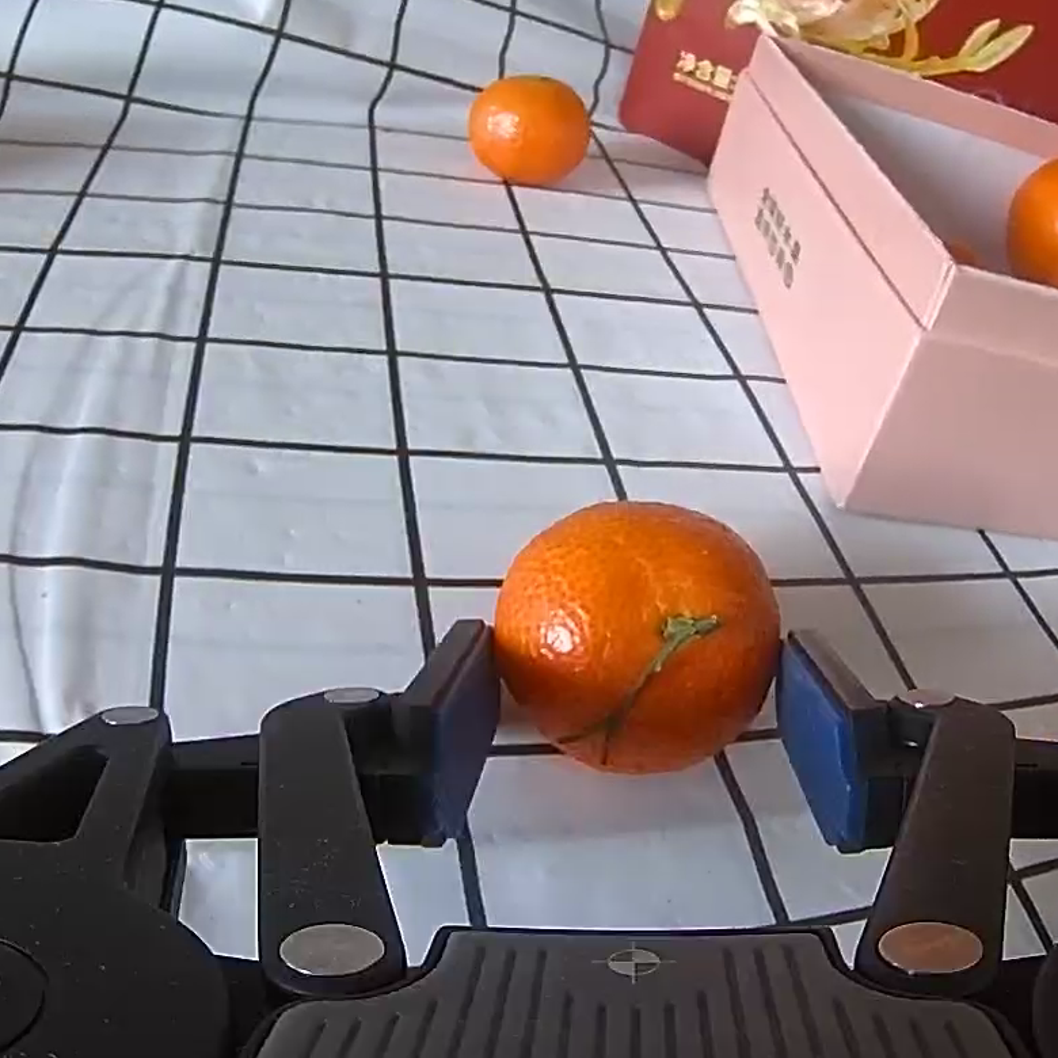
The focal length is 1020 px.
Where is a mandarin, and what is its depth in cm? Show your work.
Pixel: (638, 613)
Endpoints: (494, 637), (779, 637)
Apparent size = 779 - 494 = 285 px
Actual size: about 4.0 cm
Depth = focal length * actual size / apparent size = 1020 * 4.0 / 285 = 14.3 cm
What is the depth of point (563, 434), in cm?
23.5
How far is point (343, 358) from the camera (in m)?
0.237
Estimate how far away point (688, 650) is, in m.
0.133
